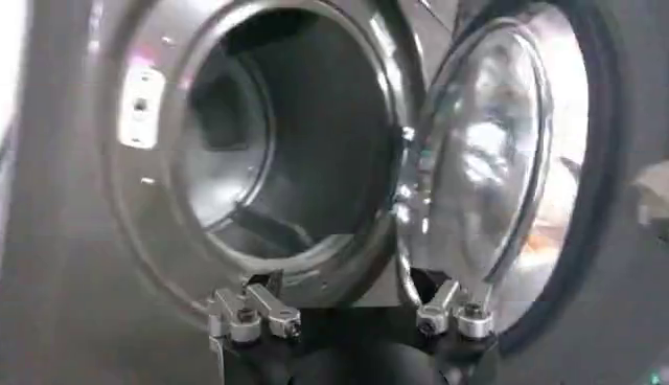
[request] Kindly provide the distance between the spot at pixel (55, 281) and the spot at pixel (119, 301). (Unit: inches) Format: JSON
[reply] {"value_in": 2.2}
[request] If I'm looking through this camera, how far away is the spot at pixel (119, 301) (inches)? Format: JSON
[reply] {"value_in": 13.5}
[request] Estimate how far from the lens the spot at pixel (55, 281) is. (Unit: inches) Format: JSON
[reply] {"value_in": 12.2}
[request] Tell me the distance between the camera and the spot at pixel (98, 338). (Unit: inches) Format: JSON
[reply] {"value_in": 13.1}
[request] From this vantage point, how far off is the spot at pixel (82, 319) (inches)? Format: JSON
[reply] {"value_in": 12.8}
[request] Say the depth of the spot at pixel (85, 258). (Unit: inches) Format: JSON
[reply] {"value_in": 12.7}
[request] Depth of the spot at pixel (77, 224) from the viewer (inches)? Format: JSON
[reply] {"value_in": 12.4}
[request] How long would a straight line from the spot at pixel (77, 224) to the spot at pixel (61, 324) be (inches)? Format: JSON
[reply] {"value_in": 3.7}
